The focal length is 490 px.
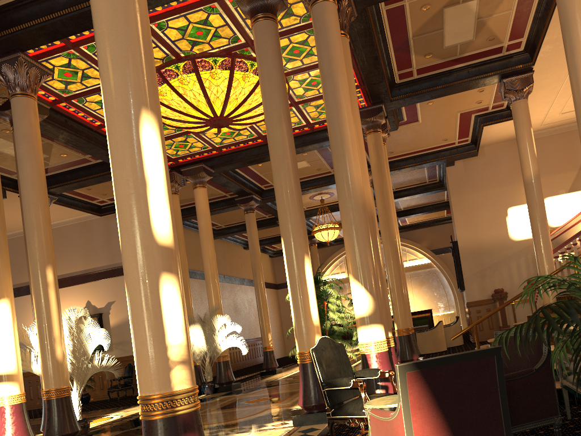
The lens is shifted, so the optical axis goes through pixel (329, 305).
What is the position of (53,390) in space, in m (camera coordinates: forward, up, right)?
(7.18, -1.23, -4.00)

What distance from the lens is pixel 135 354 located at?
304 cm

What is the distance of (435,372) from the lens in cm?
261

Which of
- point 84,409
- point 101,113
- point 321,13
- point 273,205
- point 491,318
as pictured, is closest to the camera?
point 321,13

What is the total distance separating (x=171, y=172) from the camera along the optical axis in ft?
42.2

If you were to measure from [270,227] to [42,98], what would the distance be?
12.6m

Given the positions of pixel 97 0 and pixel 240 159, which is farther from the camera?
pixel 240 159

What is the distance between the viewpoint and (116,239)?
16.6 m

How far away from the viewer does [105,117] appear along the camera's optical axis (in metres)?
3.14

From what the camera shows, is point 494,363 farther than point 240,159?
No

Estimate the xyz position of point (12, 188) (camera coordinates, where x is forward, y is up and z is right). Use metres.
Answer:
(12.62, 3.01, -8.14)

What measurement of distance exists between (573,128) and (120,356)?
16.2 m

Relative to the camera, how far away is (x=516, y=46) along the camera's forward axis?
9.93 metres

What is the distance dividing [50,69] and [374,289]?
6.32 m

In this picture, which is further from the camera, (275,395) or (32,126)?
(275,395)

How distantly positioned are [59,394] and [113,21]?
5.74 m

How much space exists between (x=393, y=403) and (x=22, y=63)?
7.63 meters

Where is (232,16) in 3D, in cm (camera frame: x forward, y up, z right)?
(760, 446, -156)

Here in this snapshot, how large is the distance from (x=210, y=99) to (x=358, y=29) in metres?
2.98

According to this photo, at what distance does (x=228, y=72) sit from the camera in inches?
344

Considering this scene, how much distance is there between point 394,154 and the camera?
15.2 metres

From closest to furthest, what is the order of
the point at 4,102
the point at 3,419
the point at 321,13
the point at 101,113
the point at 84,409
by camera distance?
1. the point at 321,13
2. the point at 3,419
3. the point at 4,102
4. the point at 101,113
5. the point at 84,409

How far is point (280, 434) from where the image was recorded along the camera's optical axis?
5890 mm
